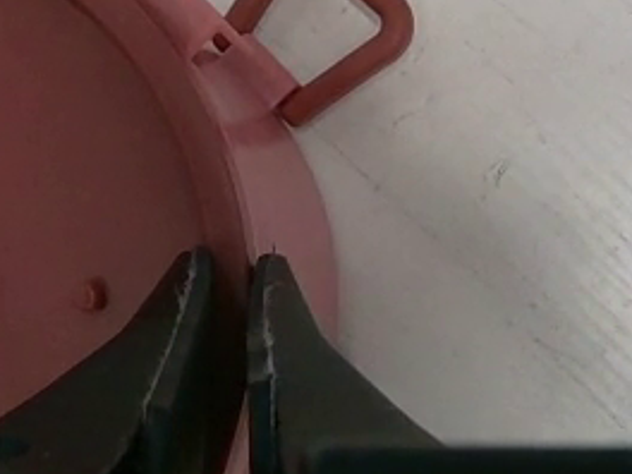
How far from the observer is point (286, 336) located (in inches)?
4.20

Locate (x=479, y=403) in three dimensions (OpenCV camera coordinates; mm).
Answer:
(34, 35, 202)

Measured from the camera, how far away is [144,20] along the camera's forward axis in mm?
143

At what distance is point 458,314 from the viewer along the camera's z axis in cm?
20.4

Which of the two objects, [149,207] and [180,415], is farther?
[149,207]

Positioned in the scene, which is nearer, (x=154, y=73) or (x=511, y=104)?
(x=154, y=73)

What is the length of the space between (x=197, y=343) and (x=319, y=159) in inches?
4.46

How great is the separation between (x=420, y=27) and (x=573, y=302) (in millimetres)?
69

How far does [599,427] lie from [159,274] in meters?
0.101

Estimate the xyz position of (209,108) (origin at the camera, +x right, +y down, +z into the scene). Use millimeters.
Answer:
(-16, -20, 143)

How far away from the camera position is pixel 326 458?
34 mm

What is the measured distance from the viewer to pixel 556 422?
199mm

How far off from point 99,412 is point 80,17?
0.087 m

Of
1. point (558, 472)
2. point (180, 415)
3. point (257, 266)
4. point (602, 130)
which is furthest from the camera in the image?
point (602, 130)

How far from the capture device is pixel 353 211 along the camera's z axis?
211 mm

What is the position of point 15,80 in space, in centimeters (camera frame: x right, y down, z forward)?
(-5.0, -2.6, 15.2)

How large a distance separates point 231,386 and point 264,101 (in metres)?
0.126

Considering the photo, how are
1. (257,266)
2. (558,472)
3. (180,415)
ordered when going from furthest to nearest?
(257,266) > (180,415) > (558,472)

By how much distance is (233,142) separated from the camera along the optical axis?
15.1 centimetres

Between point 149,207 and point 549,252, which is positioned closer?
point 149,207

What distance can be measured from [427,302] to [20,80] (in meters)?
0.099

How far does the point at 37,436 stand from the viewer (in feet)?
0.255

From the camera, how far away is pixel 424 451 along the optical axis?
34 mm
